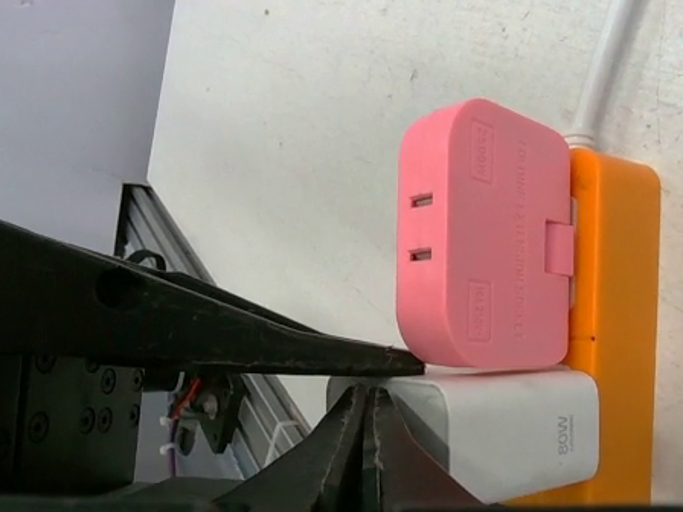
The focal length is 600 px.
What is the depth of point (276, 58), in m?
0.409
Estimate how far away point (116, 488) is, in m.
0.158
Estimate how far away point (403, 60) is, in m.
0.293
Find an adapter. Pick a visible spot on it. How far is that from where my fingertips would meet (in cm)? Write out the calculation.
Where the fingertips would meet: pixel (366, 403), depth: about 14.9 cm
Adapter: pixel (485, 255), depth: about 14.4 cm
Forward = object depth - fingertip depth = 14.4 - 14.9 = -0.5 cm
Right of the fingertips: about 2.9 cm
Down from the fingertips: about -3.6 cm
Total distance = sqrt(forward^2 + right^2 + down^2) = sqrt((-0.5)^2 + 2.9^2 + (-3.6)^2) = 4.6 cm
